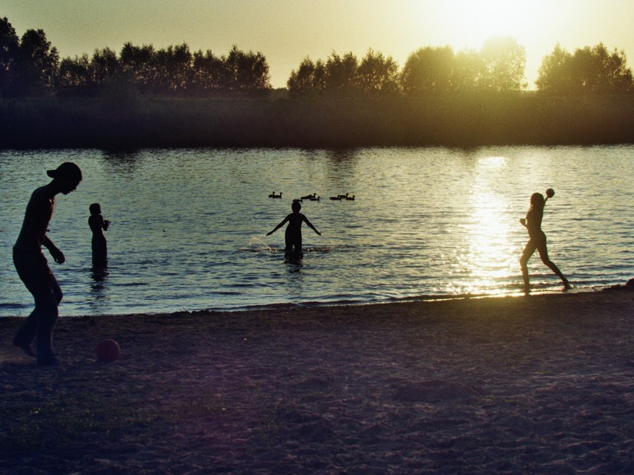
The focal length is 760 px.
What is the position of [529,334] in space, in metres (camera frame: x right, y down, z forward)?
(2.91, 1.33, 10.34)

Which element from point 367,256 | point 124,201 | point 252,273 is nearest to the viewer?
point 252,273

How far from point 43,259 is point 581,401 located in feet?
19.4

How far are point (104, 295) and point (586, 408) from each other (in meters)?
11.6

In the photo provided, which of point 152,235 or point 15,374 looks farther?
point 152,235

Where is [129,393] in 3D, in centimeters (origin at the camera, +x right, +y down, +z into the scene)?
(-193, 161, 779)

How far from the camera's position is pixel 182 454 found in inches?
244

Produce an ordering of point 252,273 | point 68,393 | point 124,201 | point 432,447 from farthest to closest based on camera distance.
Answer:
point 124,201, point 252,273, point 68,393, point 432,447

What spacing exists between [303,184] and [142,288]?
40488 mm

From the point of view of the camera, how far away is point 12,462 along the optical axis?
6059mm

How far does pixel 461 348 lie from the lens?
9615 millimetres

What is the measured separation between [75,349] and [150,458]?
4.08 meters

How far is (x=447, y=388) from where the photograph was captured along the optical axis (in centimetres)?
780

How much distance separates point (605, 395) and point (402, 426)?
7.24 feet

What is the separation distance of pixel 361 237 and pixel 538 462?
71.4 feet

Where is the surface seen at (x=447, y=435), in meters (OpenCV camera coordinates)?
(1.12, 1.71, 6.52)

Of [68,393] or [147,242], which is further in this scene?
[147,242]

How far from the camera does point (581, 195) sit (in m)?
46.1

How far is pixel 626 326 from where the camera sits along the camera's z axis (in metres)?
10.6

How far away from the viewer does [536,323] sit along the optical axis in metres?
11.2

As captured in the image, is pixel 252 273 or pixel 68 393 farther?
pixel 252 273

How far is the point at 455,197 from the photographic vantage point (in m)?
45.8

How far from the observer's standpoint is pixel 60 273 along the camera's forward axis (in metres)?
19.1
